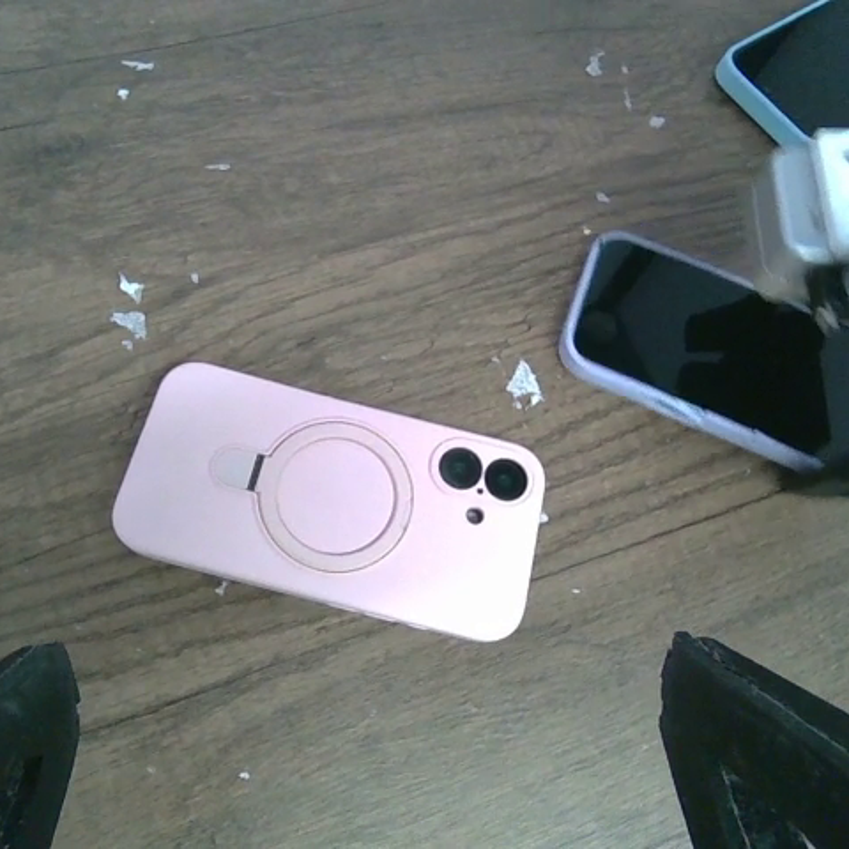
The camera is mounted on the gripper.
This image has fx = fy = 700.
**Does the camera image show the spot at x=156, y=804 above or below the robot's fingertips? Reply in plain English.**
The spot at x=156, y=804 appears below the robot's fingertips in the camera image.

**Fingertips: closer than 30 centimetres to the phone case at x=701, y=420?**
Yes

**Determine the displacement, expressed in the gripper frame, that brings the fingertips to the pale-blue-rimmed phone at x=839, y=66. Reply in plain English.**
Approximately 26 centimetres to the right, 9 centimetres up and 35 centimetres forward.

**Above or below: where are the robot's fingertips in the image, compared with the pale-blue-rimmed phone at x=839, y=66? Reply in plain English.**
The robot's fingertips appear below the pale-blue-rimmed phone at x=839, y=66 in the image.

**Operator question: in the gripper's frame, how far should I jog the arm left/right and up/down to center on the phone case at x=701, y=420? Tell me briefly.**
Shift 14 centimetres to the right and 5 centimetres down.

